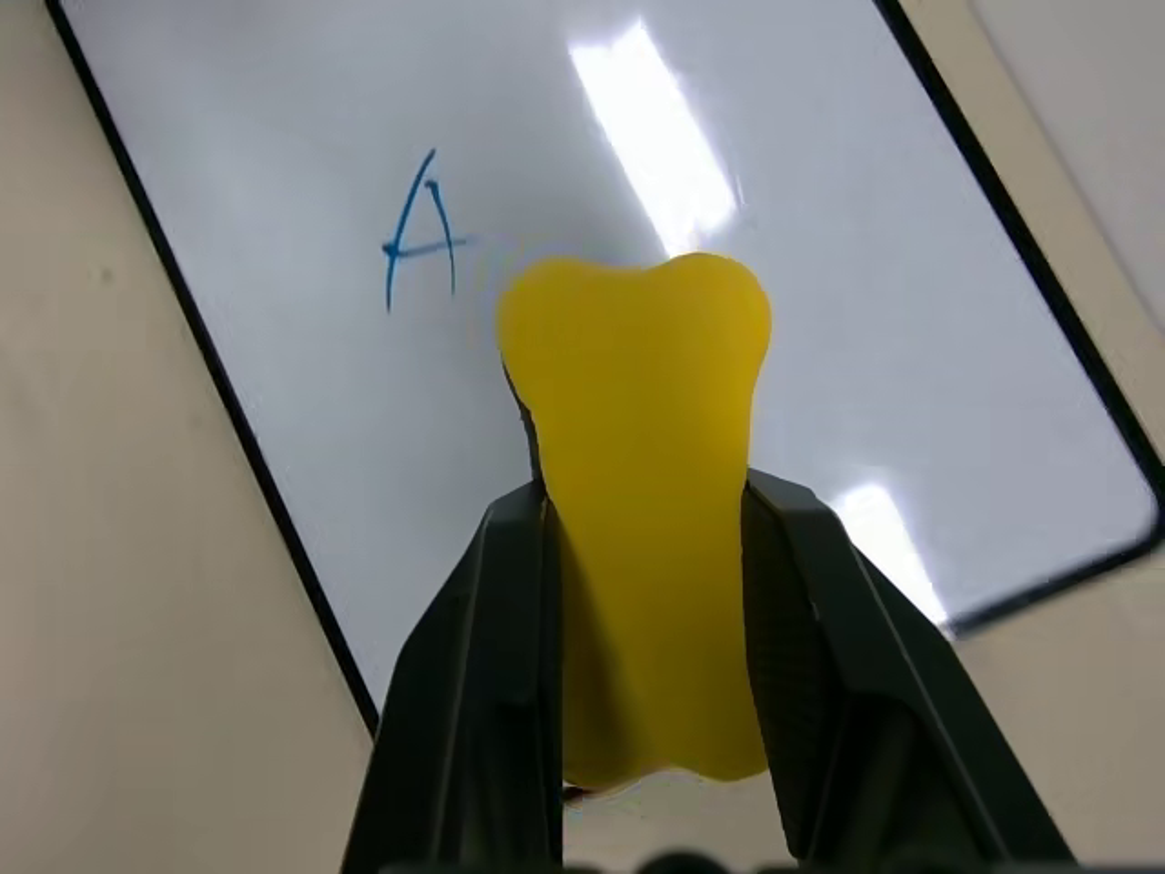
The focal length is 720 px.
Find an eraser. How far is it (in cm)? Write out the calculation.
Pixel: (634, 346)
Opposite edges: (632, 269), (651, 771)
Size in the image = sqrt((651 - 632)^2 + (771 - 269)^2) = 502 px
True size: about 6.3 cm
Distance = focal length * true size / size in the image = 720 * 6.3 / 502 = 9.0 cm
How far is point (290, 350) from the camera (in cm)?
21.1
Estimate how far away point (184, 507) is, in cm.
21.5
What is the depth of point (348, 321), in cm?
20.8
